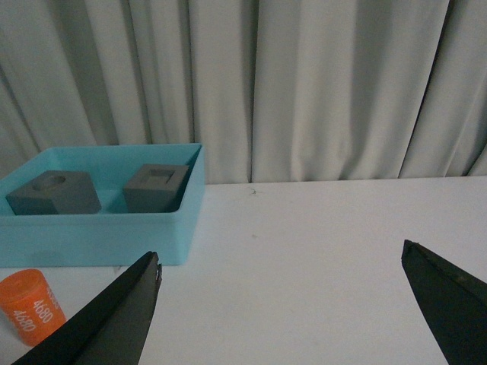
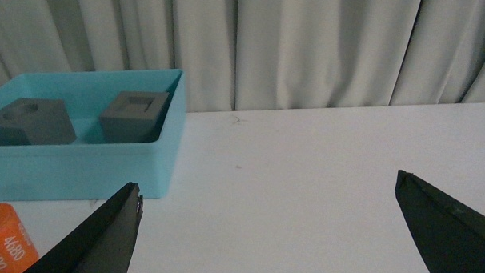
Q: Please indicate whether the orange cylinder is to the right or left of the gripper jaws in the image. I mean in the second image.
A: Left.
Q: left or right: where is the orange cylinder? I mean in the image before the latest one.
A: Left.
